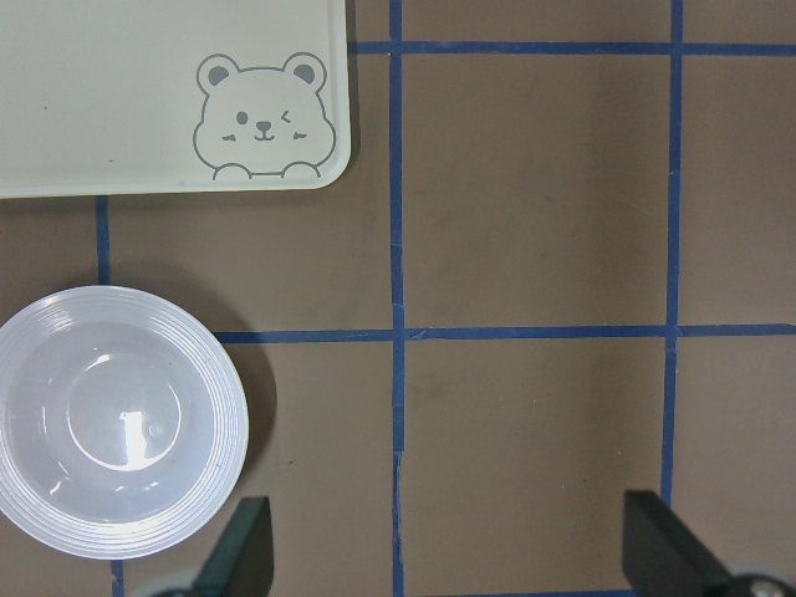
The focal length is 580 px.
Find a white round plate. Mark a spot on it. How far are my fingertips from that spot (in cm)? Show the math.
Where the fingertips would meet: at (443, 506), depth ≈ 16.0 cm
White round plate: at (118, 419), depth ≈ 48.6 cm
Ahead = object depth − fingertip depth = 48.6 − 16.0 = 32.6 cm
Right of the fingertips ≈ -24.9 cm
Down from the fingertips ≈ 4.4 cm
Straight-line distance = √(ahead² + right² + down²) = √(32.6² + (-24.9)² + 4.4²) = 41.3 cm
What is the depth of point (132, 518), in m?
0.476
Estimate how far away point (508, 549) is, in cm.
51.5
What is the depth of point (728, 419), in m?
0.514
